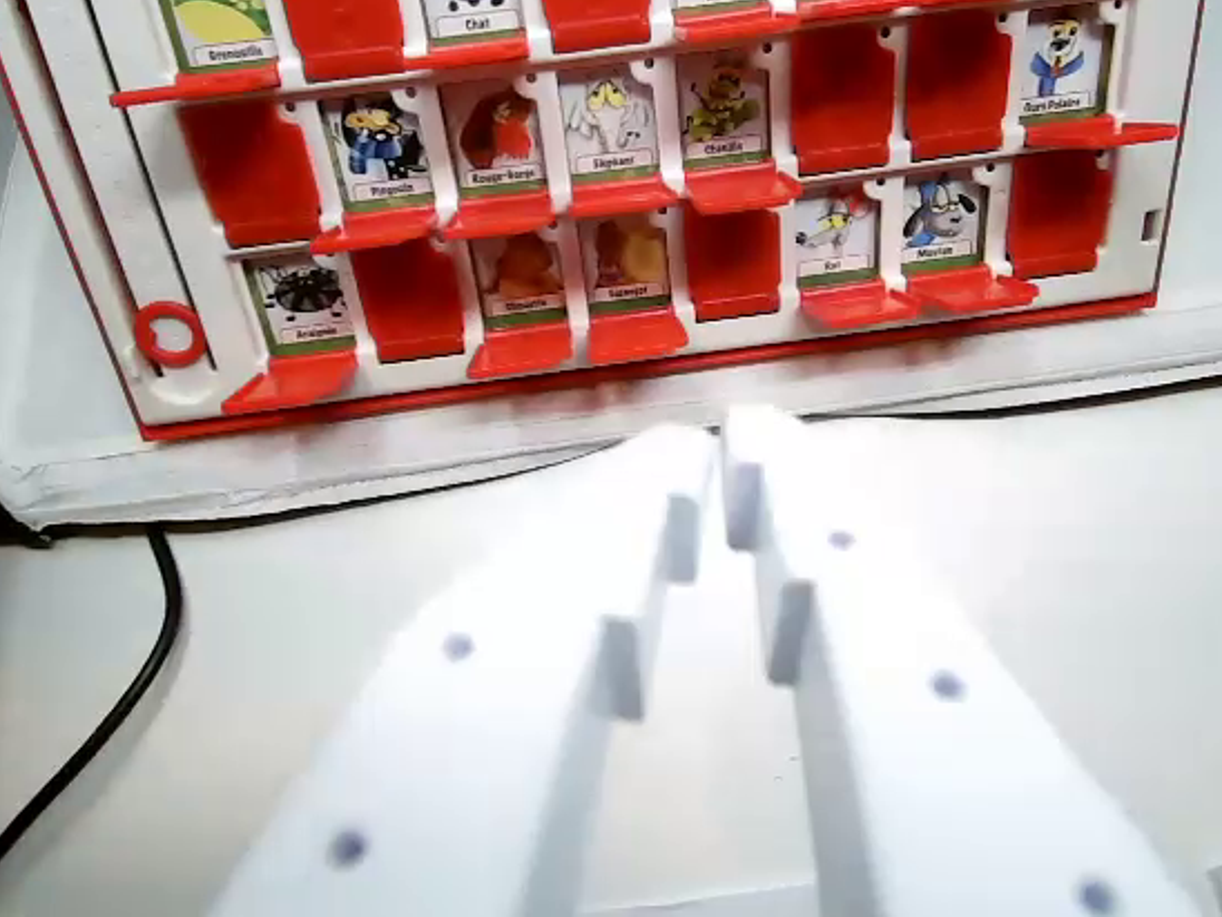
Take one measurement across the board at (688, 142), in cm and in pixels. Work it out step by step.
True span ≈ 31.6 cm
Endpoints: (27, 142), (1180, 142)
Span in pixels = 1180 - 27 = 1153 px
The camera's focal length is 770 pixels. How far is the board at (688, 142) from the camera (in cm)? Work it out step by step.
Depth = focal length · true span / span in pixels = 770 · 31.6 / 1153 = 21.1 cm
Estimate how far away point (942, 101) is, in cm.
21.5
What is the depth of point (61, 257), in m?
0.274
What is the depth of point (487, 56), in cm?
19.8
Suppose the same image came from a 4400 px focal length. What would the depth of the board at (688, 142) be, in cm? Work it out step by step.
Depth = focal length · true span / span in pixels = 4400 · 31.6 / 1153 = 120.6 cm
